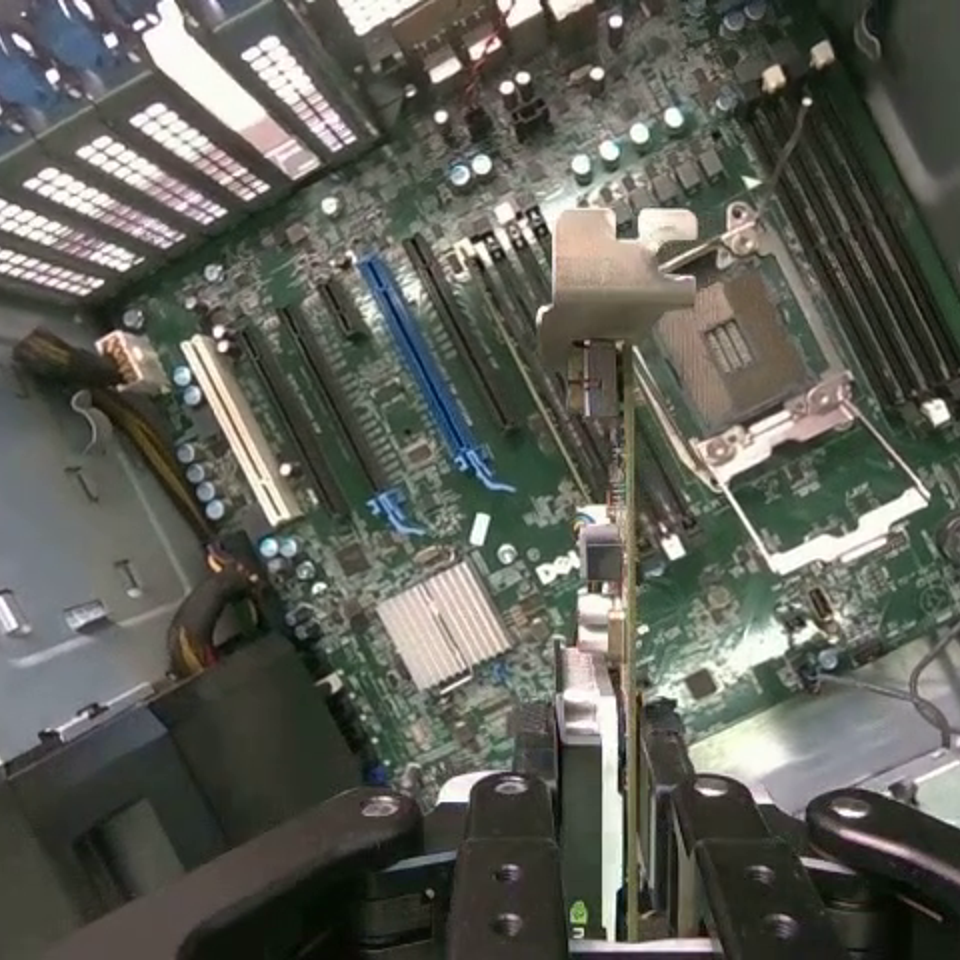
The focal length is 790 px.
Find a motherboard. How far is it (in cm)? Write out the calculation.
Location: (373, 415)
Endpoints: (252, 540), (930, 244)
Size in the image = sqrt((930 - 252)^2 + (540 - 244)^2) = 740 px
Real size: about 31.1 cm
Distance = focal length * real size / size in the image = 790 * 31.1 / 740 = 33.2 cm
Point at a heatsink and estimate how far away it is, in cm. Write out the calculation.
Location: (443, 625)
Endpoints: (399, 651), (493, 603)
Size in the image = sqrt((493 - 399)^2 + (651 - 603)^2) = 106 px
Real size: about 4.6 cm
Distance = focal length * real size / size in the image = 790 * 4.6 / 106 = 34.3 cm
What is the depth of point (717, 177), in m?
0.319
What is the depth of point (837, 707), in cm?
34.0
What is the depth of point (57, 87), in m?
0.226
